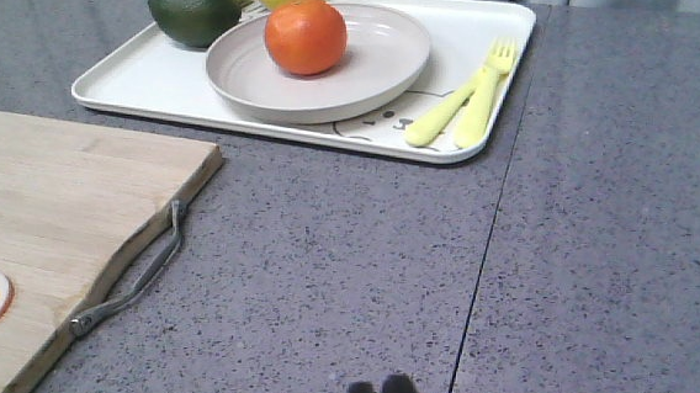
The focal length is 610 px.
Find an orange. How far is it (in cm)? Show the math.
Location: (303, 30)
Edges: (264, 36), (346, 36)
Apparent size = 346 − 264 = 82 px
Real size ≈ 7.1 cm
Depth = focal length × real size ÷ apparent size = 610 × 7.1 ÷ 82 = 52.8 cm
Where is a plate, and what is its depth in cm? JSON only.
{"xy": [388, 46], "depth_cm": 58.5}
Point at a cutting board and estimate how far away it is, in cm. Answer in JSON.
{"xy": [79, 194], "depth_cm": 42.7}
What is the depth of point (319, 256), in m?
0.390
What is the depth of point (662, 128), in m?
0.467
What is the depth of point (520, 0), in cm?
65.7
